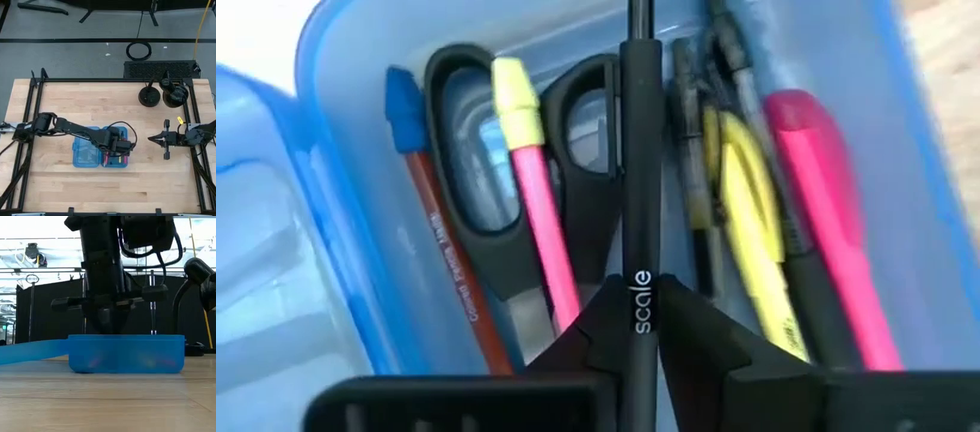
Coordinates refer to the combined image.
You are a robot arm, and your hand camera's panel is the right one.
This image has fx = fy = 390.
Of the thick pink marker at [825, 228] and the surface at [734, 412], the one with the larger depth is the thick pink marker at [825, 228].
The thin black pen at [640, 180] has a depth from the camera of 9.8 centimetres.
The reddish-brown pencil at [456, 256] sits 11.2 centimetres from the camera.
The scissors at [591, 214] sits 11.1 centimetres from the camera.
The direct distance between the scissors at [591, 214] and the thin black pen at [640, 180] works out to 2.0 centimetres.
